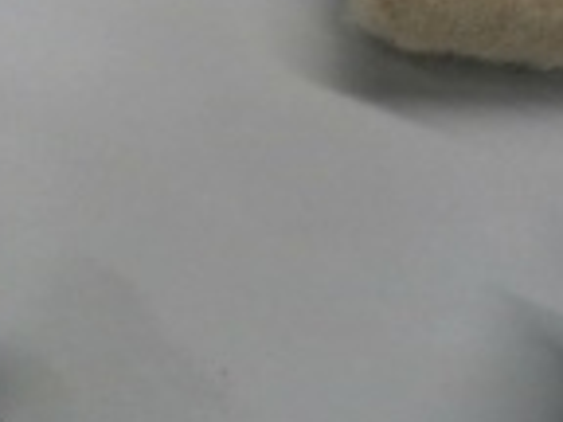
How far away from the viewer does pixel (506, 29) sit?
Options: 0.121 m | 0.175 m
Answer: 0.121 m
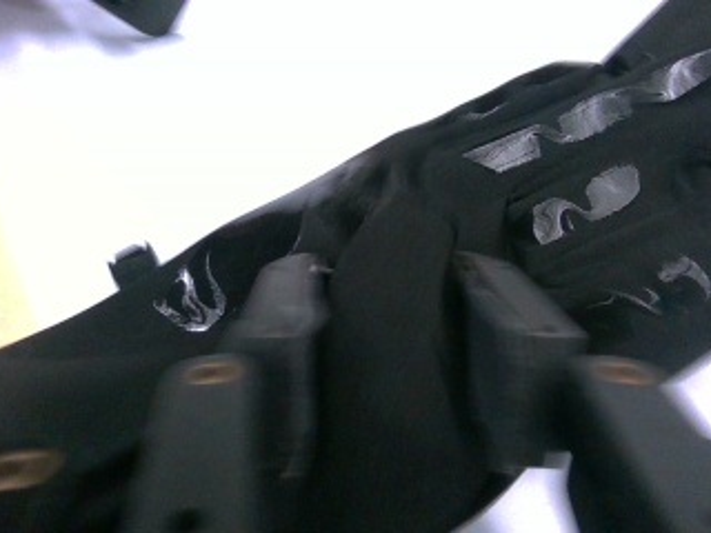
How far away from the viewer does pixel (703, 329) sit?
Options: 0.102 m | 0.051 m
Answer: 0.102 m
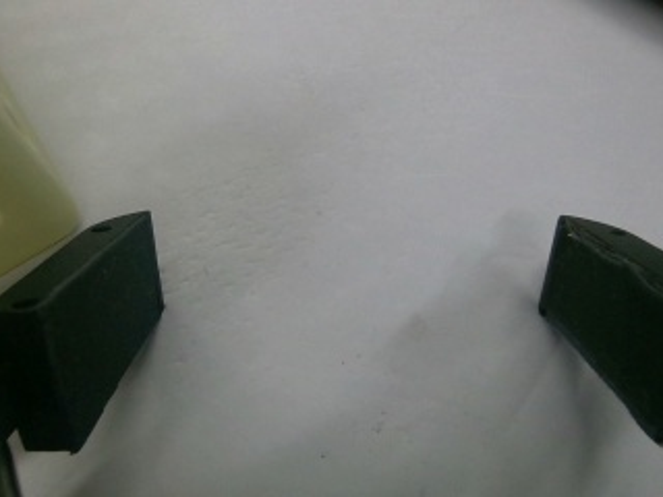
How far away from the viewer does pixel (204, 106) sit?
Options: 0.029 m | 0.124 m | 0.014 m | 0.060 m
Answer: 0.124 m
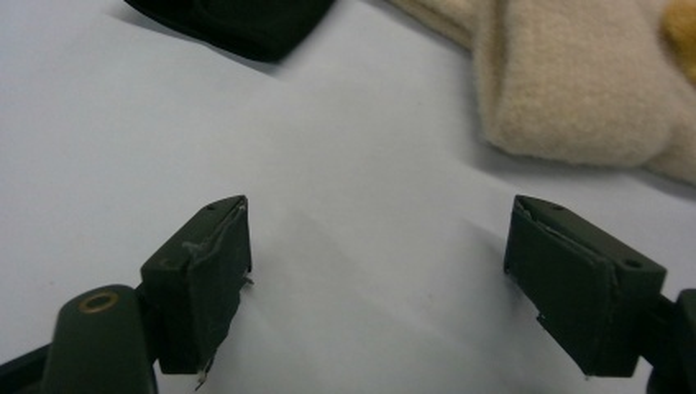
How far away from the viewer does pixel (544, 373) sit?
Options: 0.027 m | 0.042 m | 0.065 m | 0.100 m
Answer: 0.100 m
